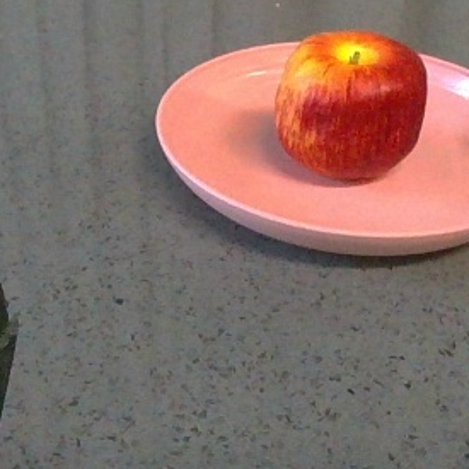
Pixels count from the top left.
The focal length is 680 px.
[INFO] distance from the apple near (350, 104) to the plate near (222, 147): 85 mm
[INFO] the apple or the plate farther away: The plate
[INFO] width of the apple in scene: 66 mm
